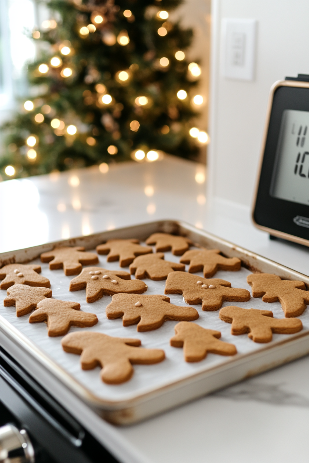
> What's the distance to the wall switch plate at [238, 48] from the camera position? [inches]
51.5
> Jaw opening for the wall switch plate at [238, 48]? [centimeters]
5.7
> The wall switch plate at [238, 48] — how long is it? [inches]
4.0
